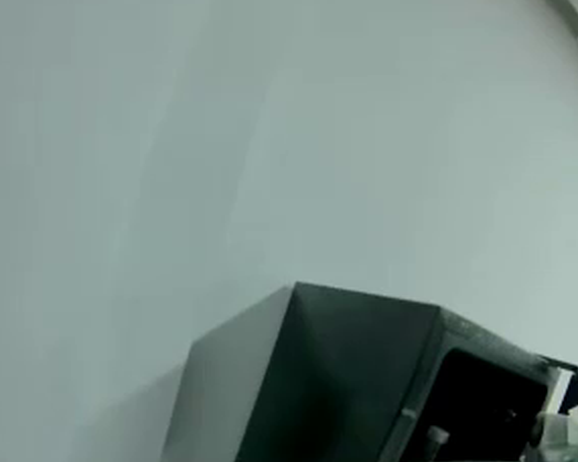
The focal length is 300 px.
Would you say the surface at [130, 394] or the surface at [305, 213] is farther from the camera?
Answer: surface at [305, 213]
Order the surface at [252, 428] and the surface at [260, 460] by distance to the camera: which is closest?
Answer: surface at [260, 460]
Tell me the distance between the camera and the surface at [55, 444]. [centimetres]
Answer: 33
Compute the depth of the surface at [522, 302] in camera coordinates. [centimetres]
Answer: 91
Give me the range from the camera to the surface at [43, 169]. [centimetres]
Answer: 34
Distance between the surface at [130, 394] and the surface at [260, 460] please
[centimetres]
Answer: 27
